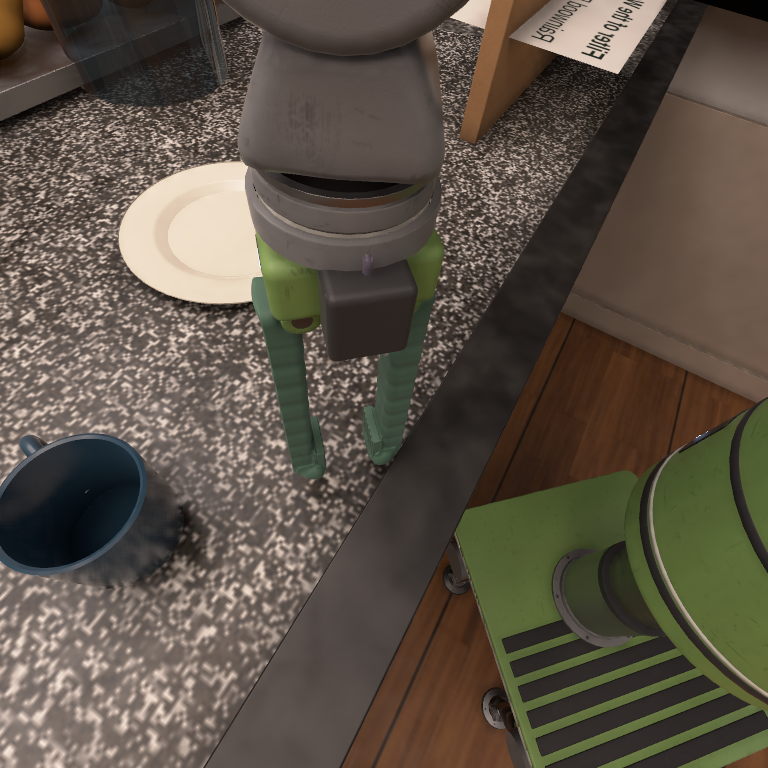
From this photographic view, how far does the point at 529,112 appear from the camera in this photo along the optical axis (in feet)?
2.52

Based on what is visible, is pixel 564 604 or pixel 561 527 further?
pixel 561 527

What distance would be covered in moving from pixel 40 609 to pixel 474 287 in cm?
50.7

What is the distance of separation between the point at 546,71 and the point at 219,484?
0.99m

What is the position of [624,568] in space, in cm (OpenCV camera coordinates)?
(42.7, 32.8, 75.9)

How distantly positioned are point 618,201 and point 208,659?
74.89 inches

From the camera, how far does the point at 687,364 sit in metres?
1.97

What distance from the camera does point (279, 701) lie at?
10.46 inches

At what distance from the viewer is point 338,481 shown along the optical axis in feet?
1.26

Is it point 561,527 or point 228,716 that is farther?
point 561,527

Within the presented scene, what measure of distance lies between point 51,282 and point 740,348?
230.1 cm

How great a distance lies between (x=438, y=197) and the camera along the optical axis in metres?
0.15

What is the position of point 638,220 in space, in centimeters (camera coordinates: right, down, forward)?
(98.2, -63.1, 164.8)

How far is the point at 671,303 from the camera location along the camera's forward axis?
5.964ft

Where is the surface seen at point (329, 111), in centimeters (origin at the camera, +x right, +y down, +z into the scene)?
(-1.3, -6.6, 10.3)

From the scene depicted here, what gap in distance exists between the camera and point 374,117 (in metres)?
0.10

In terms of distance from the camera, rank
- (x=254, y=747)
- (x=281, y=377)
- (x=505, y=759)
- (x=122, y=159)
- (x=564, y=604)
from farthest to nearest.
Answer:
(x=505, y=759), (x=564, y=604), (x=122, y=159), (x=254, y=747), (x=281, y=377)

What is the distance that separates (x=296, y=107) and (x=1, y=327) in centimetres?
49.8

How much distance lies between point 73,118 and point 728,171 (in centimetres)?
179.1

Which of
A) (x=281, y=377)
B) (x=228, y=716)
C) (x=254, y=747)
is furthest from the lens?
(x=228, y=716)

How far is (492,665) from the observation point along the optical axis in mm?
1311

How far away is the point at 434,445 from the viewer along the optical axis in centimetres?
36.6

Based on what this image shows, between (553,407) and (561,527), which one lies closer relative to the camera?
(561,527)
